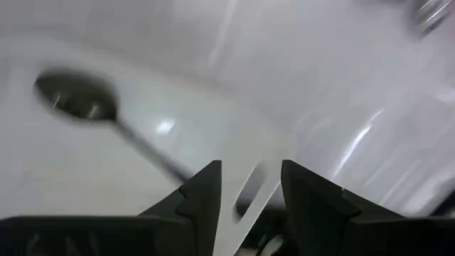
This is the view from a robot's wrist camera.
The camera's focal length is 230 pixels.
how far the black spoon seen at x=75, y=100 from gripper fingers 15.8 centimeters
